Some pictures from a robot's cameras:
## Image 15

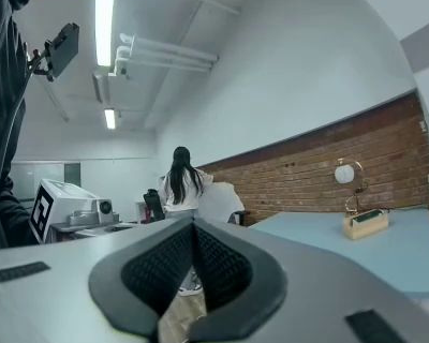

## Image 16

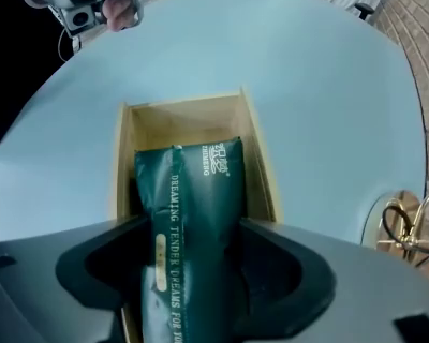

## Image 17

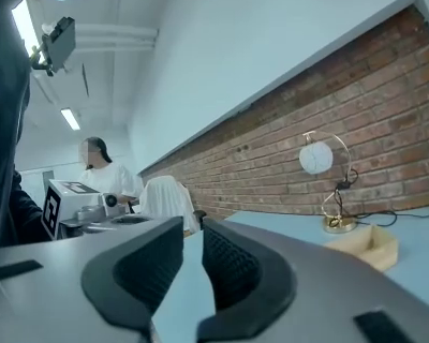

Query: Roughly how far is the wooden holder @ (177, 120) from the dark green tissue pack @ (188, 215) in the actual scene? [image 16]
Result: 10 centimetres
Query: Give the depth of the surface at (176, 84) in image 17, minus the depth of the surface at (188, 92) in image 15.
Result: -147 centimetres
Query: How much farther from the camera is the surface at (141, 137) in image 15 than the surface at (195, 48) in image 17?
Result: 400 centimetres
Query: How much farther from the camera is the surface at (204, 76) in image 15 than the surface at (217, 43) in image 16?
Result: 202 centimetres
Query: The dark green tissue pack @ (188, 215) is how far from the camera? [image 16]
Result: 9 centimetres
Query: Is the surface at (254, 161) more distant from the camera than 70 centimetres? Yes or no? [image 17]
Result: Yes
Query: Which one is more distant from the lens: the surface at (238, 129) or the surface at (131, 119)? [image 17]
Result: The surface at (131, 119)
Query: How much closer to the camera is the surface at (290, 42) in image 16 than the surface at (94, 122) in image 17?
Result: 350 centimetres
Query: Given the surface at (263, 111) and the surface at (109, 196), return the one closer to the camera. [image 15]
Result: The surface at (263, 111)
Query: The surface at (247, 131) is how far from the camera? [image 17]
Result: 101 centimetres
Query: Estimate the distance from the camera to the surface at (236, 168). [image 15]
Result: 217 centimetres
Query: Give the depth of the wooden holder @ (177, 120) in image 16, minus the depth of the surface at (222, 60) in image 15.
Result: -169 centimetres
